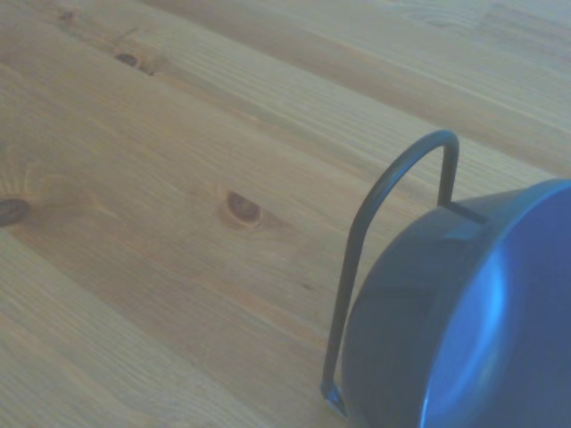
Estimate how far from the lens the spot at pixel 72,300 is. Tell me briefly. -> The depth at the spot at pixel 72,300 is 0.285 meters.
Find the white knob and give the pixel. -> The camera can't see the white knob from here.
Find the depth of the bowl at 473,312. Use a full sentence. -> Looking through the camera, the bowl at 473,312 is about 0.230 meters away.
